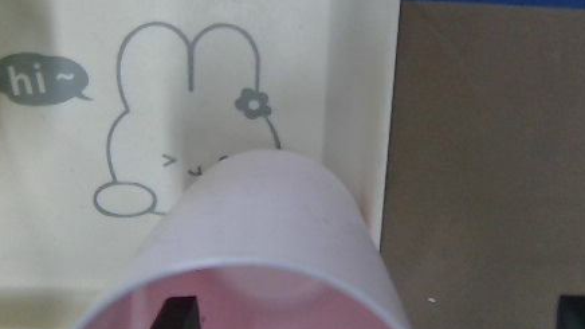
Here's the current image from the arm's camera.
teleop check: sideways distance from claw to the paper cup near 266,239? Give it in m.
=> left 0.026m
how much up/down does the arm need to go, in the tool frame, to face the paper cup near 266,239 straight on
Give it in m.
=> up 0.031m
